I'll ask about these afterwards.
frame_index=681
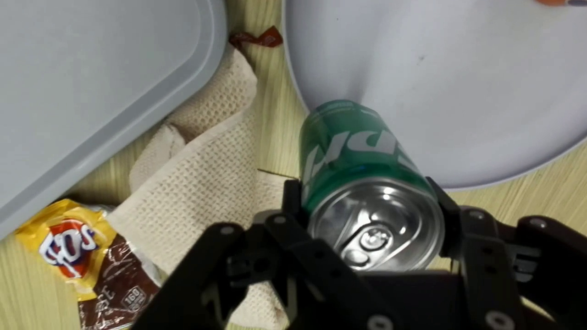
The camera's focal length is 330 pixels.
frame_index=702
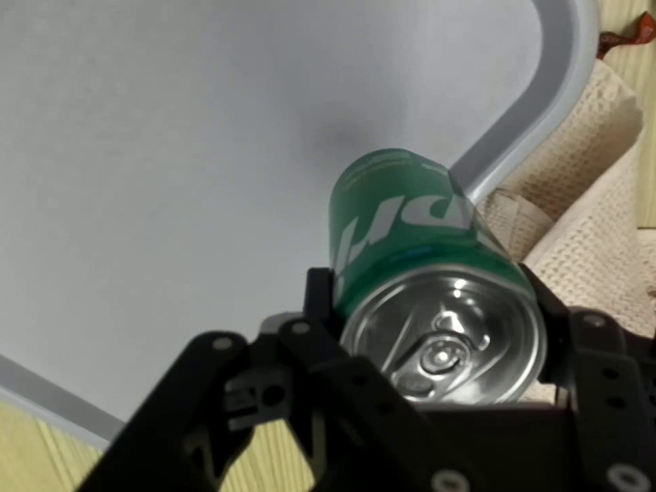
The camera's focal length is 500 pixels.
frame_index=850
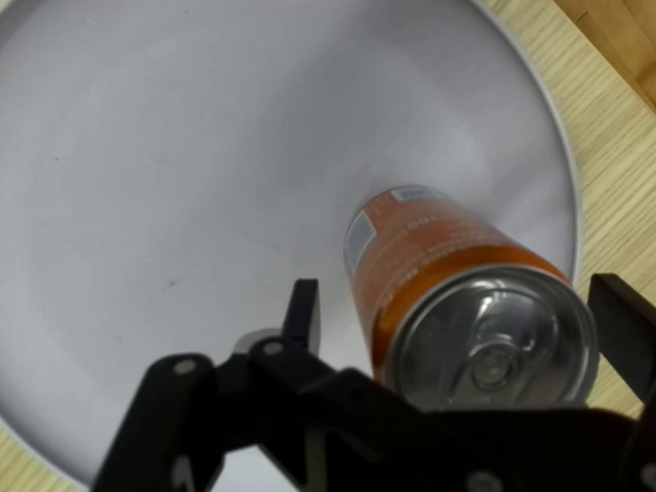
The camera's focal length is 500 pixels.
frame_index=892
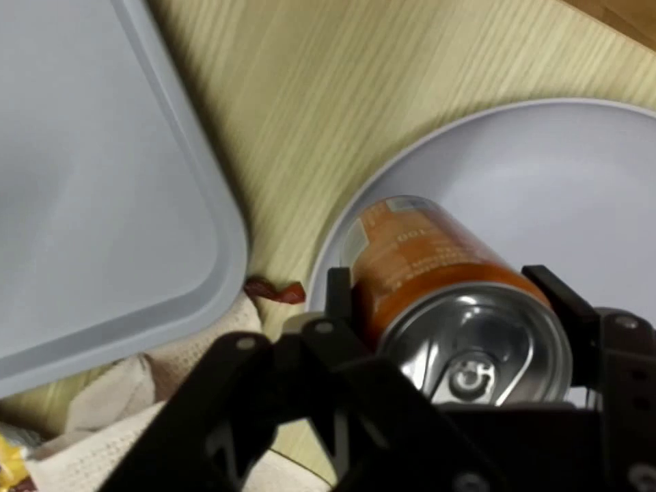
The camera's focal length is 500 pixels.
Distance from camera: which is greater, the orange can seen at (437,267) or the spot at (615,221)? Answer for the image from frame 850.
spot at (615,221)
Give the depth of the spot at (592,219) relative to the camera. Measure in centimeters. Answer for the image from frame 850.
21.9
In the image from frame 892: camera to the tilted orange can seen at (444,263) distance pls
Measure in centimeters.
13.5
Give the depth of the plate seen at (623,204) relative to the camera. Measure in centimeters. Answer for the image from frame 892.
26.2
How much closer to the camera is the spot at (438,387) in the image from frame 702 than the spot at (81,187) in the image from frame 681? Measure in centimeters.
14.7
